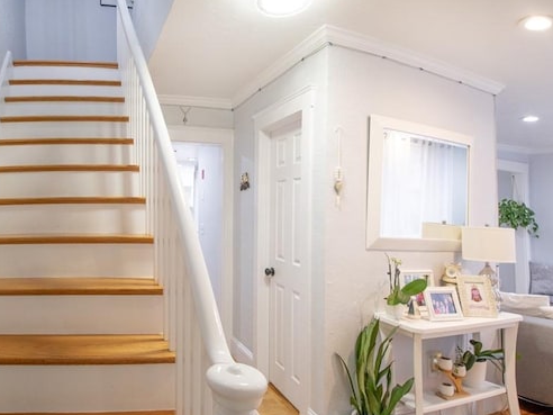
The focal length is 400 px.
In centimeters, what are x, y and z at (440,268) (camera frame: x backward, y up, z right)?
(-268, -41, 111)

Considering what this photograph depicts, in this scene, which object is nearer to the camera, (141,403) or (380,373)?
(141,403)

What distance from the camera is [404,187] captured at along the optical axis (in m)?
2.58

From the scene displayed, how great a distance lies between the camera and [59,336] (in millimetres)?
1624

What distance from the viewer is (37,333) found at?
165 cm

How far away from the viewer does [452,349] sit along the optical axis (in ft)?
8.99

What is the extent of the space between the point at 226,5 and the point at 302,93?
2.35 feet

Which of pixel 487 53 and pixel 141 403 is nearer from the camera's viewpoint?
pixel 141 403

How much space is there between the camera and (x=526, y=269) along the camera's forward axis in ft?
18.0

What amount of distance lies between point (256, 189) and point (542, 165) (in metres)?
4.68

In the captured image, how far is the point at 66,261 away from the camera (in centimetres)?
191

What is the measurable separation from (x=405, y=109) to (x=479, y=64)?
2.00 feet

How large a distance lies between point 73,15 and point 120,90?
2163 mm

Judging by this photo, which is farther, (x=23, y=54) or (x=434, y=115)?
(x=23, y=54)

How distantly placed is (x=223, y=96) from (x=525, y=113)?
9.36 ft

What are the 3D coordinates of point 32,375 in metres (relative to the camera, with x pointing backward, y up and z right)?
(-1.42, -0.58, -0.85)

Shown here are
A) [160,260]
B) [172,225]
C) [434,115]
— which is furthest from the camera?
[434,115]

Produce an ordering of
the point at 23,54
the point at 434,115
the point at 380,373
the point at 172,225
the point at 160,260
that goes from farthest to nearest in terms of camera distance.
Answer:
the point at 23,54, the point at 434,115, the point at 380,373, the point at 160,260, the point at 172,225

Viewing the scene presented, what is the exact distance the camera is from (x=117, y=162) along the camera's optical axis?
2.54 metres

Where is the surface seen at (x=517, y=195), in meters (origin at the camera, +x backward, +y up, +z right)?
(-5.71, 0.18, 3.50)

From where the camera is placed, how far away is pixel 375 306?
2.41m

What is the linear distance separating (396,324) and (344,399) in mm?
539

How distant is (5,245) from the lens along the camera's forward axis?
1.87m
